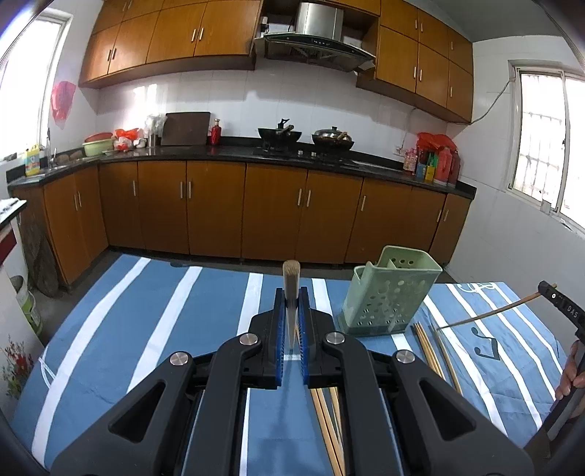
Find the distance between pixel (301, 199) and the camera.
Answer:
1.43 meters
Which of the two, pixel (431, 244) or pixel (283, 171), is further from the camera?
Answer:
pixel (431, 244)
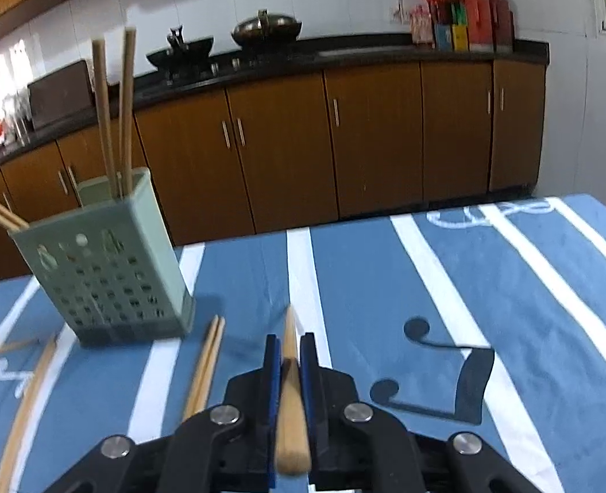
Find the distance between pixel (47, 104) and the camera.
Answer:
1.49 meters
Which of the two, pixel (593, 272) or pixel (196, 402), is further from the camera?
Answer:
pixel (593, 272)
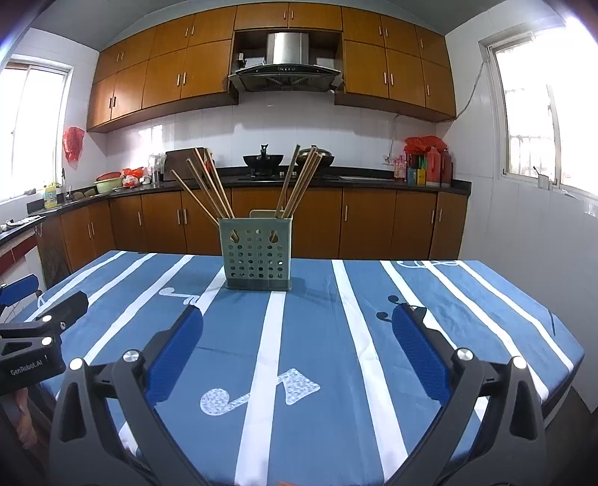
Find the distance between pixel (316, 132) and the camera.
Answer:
1.91 meters
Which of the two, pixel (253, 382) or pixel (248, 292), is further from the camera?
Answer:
pixel (248, 292)
